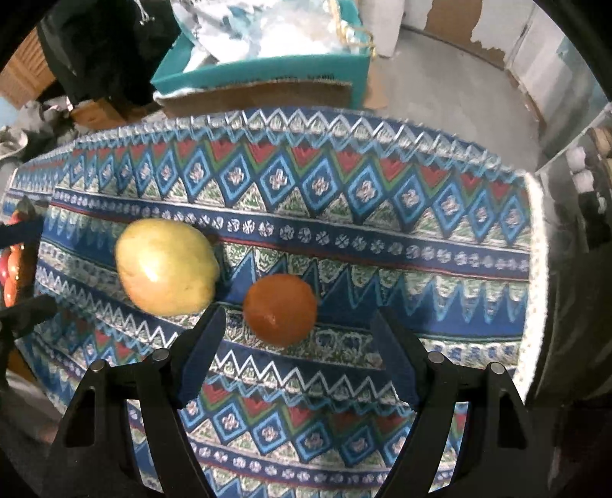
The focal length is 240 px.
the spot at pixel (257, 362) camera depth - 16 cm.
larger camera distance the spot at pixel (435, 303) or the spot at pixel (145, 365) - The spot at pixel (435, 303).
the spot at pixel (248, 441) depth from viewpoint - 14 cm.
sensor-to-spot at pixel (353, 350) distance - 16 cm.
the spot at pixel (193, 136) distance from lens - 18 cm.
